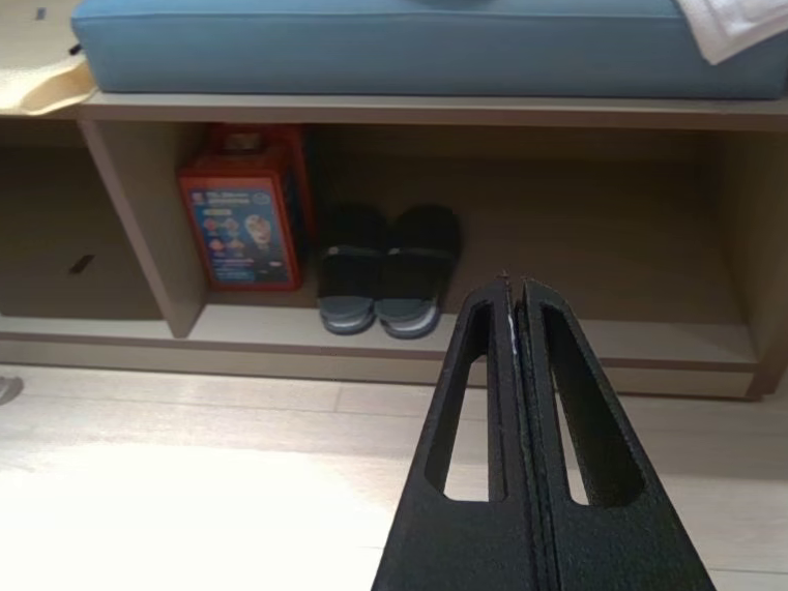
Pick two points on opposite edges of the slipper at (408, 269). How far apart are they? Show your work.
True size ≈ 10.1 cm
Endpoints: (383, 264), (450, 279)
Size in pixels = √((450 - 383)² + (279 - 264)²) = 69 px
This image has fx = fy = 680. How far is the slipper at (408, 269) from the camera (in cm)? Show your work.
Depth = focal length · true size / size in pixels = 680 · 10.1 / 69 = 99.5 cm
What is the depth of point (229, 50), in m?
0.67
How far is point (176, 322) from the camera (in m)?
0.93
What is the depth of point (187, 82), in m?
0.69
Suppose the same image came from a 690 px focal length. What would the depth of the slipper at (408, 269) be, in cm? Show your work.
Depth = focal length · true size / size in pixels = 690 · 10.1 / 69 = 101.0 cm
